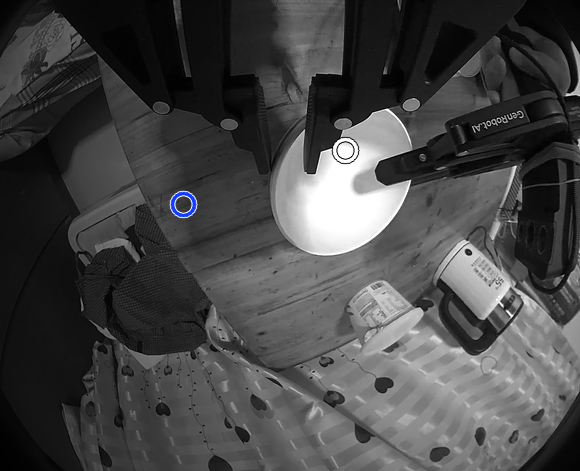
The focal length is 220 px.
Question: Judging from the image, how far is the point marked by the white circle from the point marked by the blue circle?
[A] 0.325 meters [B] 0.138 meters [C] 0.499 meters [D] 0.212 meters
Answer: B

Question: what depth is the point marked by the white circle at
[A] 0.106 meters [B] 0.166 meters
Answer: B

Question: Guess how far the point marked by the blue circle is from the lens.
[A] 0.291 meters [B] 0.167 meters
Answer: B

